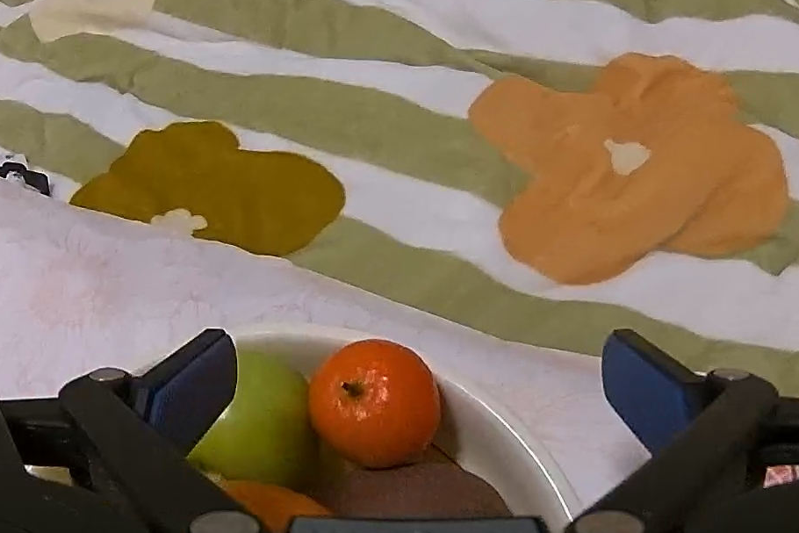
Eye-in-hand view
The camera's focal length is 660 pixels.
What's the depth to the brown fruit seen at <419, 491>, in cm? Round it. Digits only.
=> 17
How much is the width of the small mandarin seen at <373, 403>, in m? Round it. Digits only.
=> 0.04
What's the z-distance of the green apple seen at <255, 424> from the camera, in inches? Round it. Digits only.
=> 7
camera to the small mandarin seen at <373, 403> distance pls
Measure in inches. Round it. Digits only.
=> 7
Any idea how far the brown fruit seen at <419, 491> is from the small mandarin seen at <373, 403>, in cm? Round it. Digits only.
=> 3
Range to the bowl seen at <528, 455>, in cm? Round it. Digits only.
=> 18
